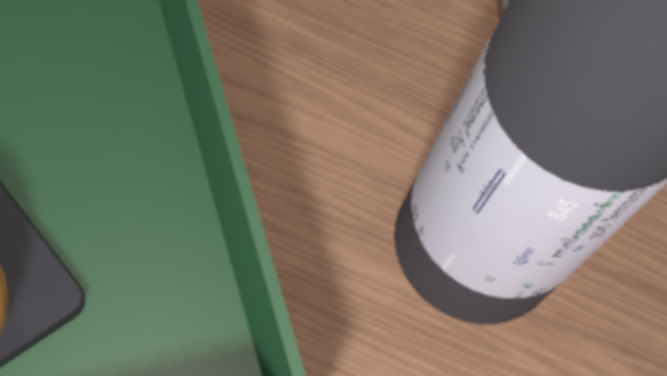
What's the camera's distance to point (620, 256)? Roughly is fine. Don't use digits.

Fifty-four centimetres

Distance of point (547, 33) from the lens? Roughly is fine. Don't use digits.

Thirty-three centimetres

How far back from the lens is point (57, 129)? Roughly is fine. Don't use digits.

Fifty-two centimetres

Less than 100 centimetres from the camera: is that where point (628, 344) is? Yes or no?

Yes

